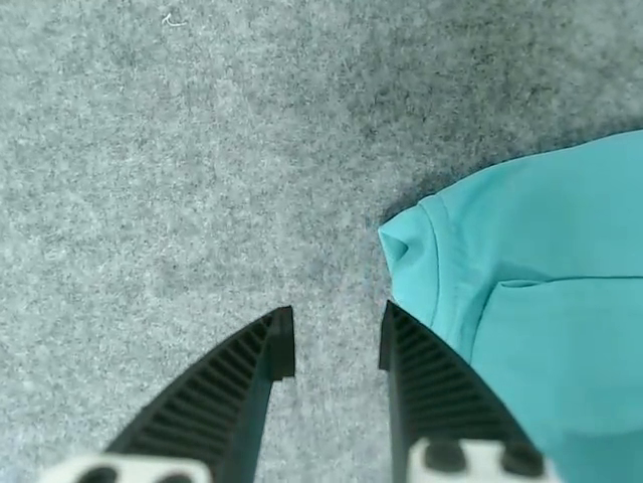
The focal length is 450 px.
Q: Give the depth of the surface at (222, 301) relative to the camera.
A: approximately 21.8 cm
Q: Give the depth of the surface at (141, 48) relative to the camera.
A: approximately 20.1 cm
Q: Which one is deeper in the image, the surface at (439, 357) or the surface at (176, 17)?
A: the surface at (176, 17)
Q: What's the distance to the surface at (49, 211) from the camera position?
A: approximately 21.8 cm
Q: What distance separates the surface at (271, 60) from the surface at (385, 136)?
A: approximately 5.9 cm
